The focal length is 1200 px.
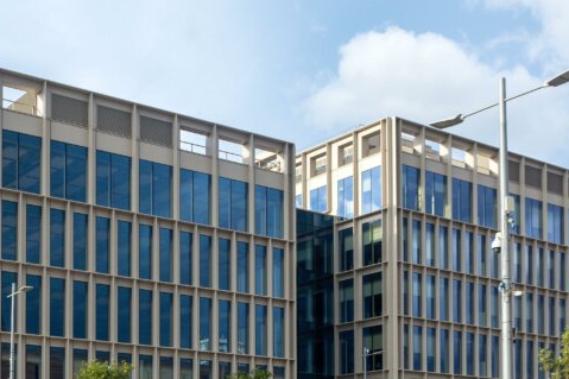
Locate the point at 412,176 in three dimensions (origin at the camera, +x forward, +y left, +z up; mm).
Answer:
(76503, -8019, 790)

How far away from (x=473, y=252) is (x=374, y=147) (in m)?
9.71

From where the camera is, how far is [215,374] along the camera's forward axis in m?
65.0

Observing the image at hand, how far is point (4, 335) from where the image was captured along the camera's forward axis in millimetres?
56372

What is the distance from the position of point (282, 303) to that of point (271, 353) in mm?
3151

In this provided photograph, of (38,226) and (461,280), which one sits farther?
(461,280)

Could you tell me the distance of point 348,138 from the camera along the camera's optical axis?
261 ft

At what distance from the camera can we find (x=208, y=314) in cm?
6557

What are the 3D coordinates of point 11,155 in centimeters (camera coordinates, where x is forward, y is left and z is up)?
(5816, 1333, 170)

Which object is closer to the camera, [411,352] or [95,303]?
[95,303]

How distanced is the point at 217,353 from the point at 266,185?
10.5m

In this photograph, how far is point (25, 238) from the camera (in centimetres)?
5819

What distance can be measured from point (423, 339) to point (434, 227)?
24.0 ft

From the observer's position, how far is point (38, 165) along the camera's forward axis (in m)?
59.2

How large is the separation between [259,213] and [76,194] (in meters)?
12.7

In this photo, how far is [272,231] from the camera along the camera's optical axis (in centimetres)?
6994

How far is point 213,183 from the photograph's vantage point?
220ft

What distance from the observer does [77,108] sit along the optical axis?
201ft

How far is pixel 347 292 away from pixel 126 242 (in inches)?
771

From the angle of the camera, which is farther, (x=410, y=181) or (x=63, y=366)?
(x=410, y=181)

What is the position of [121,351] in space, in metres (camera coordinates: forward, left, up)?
(61.02, 8.34, -8.29)
